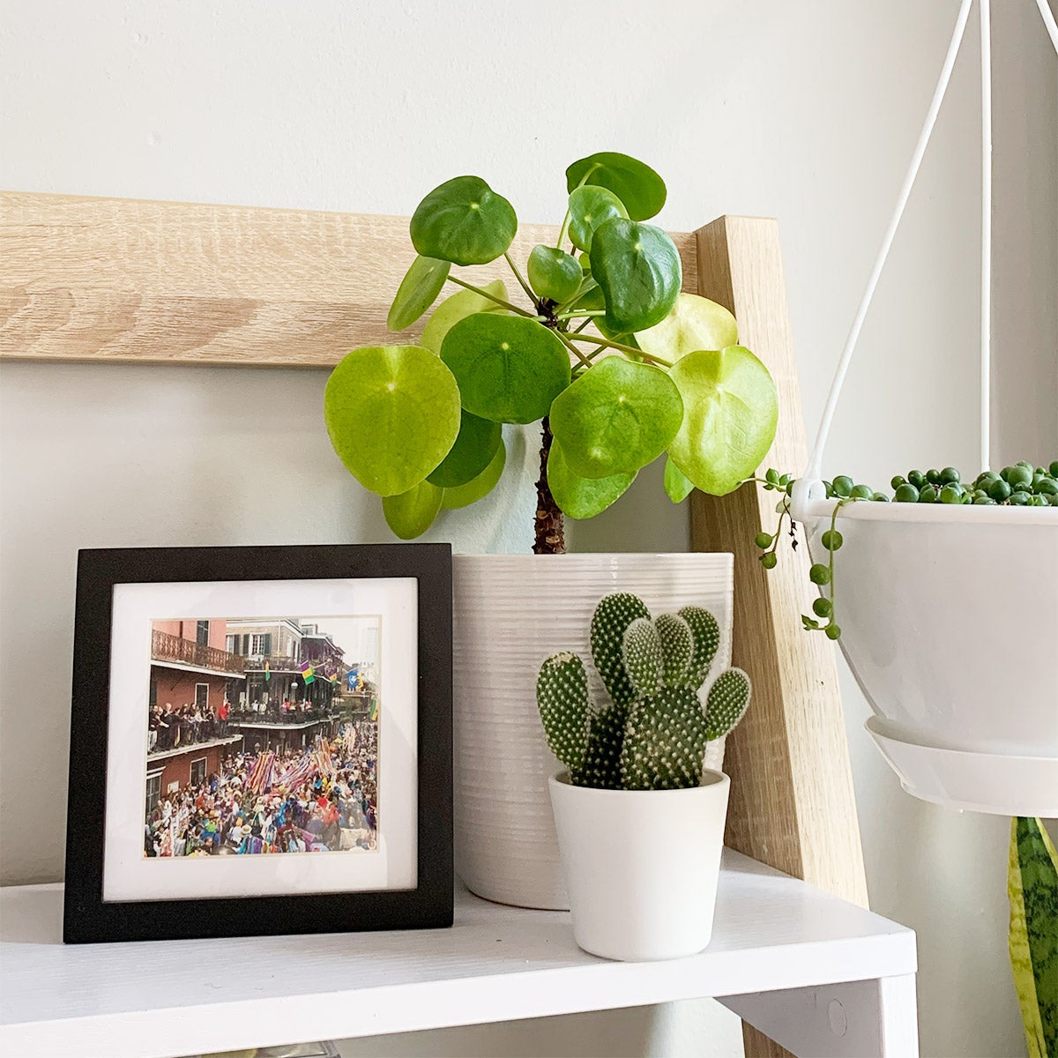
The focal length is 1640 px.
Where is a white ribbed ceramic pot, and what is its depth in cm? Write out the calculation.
Position in the image: (504, 694)
Edges: (464, 878), (603, 555)
Span in pixels = √((603 − 464)² + (878 − 555)²) = 352 px
Physical span ≈ 16.7 cm
Distance from the camera = focal length × physical span / span in pixels = 1640 × 16.7 / 352 = 77.8 cm
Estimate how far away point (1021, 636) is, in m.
0.685
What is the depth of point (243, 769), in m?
0.757
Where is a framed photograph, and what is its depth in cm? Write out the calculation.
Position in the image: (260, 741)
Edges: (101, 941), (413, 544)
Span in pixels = √((413 − 101)² + (941 − 544)²) = 505 px
Physical span ≈ 23.3 cm
Distance from the camera = focal length × physical span / span in pixels = 1640 × 23.3 / 505 = 75.7 cm
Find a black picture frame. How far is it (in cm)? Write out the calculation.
Position in the image: (259, 909)
Edges: (138, 937), (390, 544)
Span in pixels = √((390 − 138)² + (937 − 544)²) = 467 px
Physical span ≈ 21.4 cm
Distance from the camera = focal length × physical span / span in pixels = 1640 × 21.4 / 467 = 75.2 cm
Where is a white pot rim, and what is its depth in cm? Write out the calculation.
Position in the image: (594, 555)
Edges: (455, 559), (731, 555)
Span in pixels = √((731 − 455)² + (559 − 555)²) = 276 px
Physical span ≈ 12.9 cm
Distance from the camera = focal length × physical span / span in pixels = 1640 × 12.9 / 276 = 76.7 cm
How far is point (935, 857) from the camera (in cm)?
102.8
